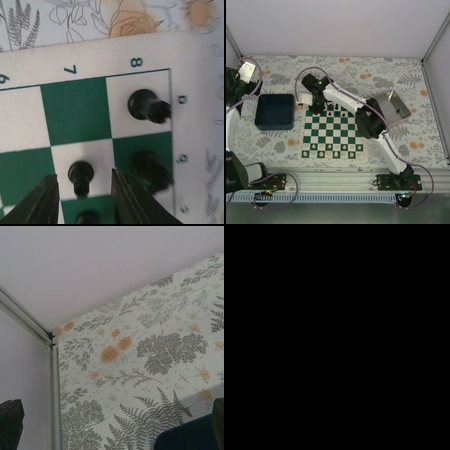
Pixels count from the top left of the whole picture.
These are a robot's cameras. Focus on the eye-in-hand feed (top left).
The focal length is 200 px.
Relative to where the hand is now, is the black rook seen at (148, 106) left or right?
Right
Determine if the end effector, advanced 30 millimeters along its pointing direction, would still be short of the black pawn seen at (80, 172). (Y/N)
N
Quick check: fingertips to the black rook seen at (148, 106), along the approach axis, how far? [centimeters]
1.5 centimeters
